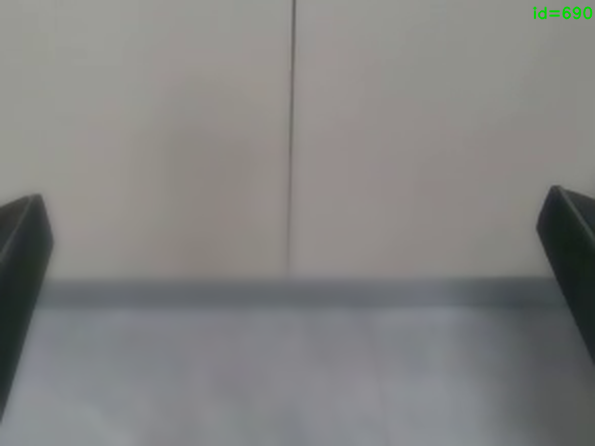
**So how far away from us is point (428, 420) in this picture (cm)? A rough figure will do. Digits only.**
89

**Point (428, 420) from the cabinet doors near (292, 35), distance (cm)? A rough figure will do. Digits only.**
53

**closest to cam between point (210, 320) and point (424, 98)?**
point (424, 98)

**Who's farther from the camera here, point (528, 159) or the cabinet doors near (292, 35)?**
point (528, 159)

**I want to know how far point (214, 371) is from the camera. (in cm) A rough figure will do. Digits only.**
94

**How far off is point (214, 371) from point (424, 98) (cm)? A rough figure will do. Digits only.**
48

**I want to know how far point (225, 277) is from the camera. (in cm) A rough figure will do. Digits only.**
92

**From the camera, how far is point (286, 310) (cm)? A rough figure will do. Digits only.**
103

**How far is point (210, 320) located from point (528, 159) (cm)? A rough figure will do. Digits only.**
51

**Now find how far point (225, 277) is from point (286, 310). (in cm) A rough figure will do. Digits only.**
15

